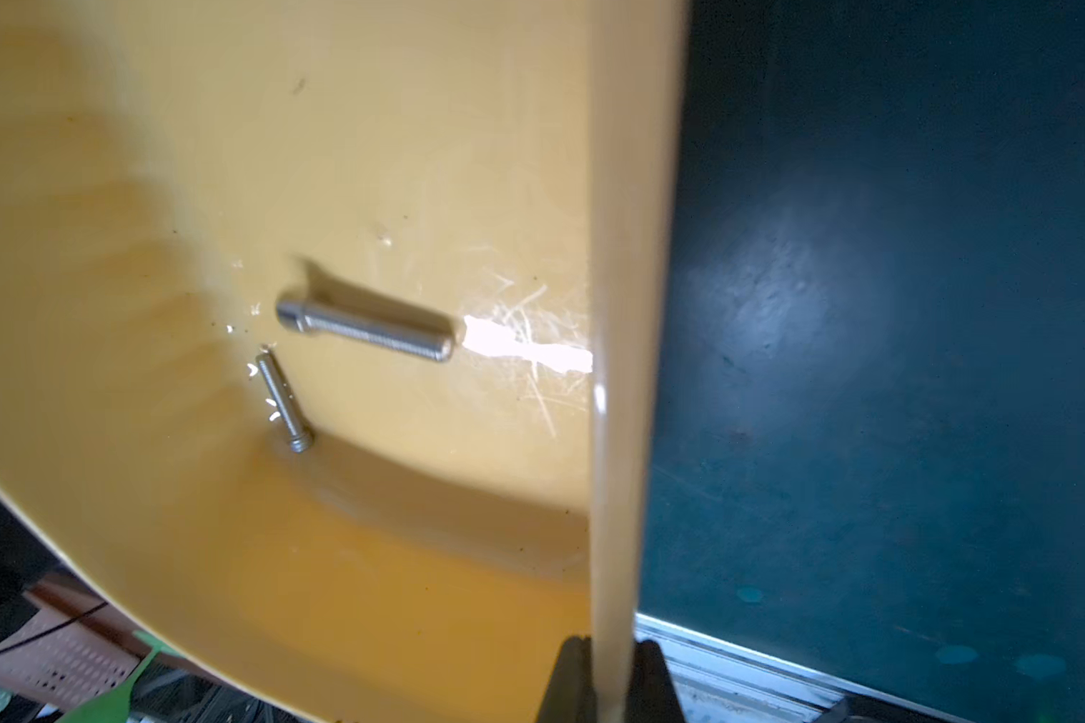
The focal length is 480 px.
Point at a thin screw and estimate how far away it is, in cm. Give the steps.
Position in the image: (301, 437)
Endpoints: (264, 351), (305, 449)
Size in pixels = √((305 - 264)² + (449 - 351)²) = 106 px
Actual size ≈ 3.7 cm
Distance from the camera = focal length × actual size / size in pixels = 480 × 3.7 / 106 = 16.8 cm
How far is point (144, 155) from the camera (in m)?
0.128
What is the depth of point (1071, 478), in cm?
13.4
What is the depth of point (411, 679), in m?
0.147
